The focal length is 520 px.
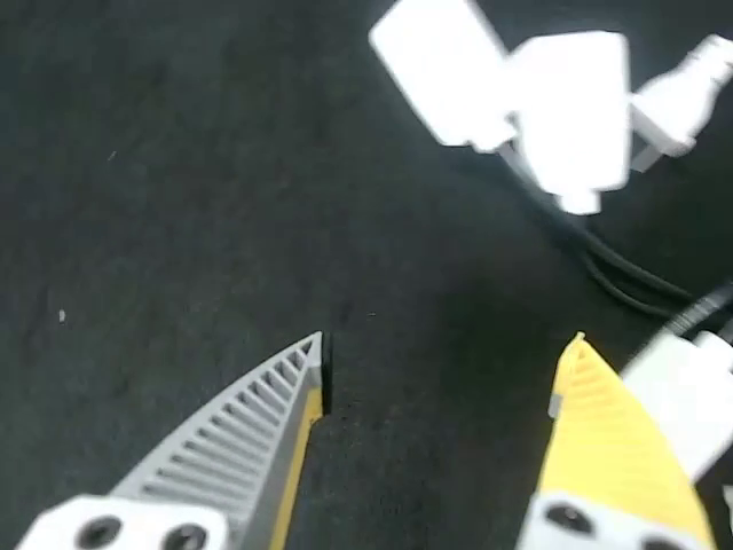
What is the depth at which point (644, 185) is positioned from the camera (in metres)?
0.18

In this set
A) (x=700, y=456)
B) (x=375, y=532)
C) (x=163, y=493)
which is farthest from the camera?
(x=375, y=532)

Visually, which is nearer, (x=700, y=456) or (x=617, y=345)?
(x=700, y=456)

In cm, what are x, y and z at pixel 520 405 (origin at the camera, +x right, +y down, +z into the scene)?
(5.8, 4.7, 18.1)

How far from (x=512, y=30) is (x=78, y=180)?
0.17 metres

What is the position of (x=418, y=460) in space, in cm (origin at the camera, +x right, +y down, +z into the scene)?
(2.2, 6.6, 18.1)

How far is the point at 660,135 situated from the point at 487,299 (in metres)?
0.08

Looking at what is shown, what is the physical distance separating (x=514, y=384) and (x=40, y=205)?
7.18 inches

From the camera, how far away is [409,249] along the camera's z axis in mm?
186

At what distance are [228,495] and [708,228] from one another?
183mm

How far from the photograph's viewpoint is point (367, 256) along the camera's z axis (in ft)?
0.61

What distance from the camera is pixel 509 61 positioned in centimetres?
17.0

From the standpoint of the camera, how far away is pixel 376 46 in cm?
19.1

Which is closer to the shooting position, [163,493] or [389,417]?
[163,493]

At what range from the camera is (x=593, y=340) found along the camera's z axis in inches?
7.15

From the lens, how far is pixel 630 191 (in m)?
0.18

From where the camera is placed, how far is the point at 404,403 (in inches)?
7.17

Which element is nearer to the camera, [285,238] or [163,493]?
[163,493]

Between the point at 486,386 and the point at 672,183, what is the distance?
9.7cm

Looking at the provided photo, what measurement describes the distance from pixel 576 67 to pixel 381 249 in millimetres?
86

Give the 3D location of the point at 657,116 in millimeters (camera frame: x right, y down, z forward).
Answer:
(99, -49, 170)

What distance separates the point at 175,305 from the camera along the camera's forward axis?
0.19 metres

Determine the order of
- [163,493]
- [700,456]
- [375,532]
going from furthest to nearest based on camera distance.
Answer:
[375,532] > [700,456] > [163,493]
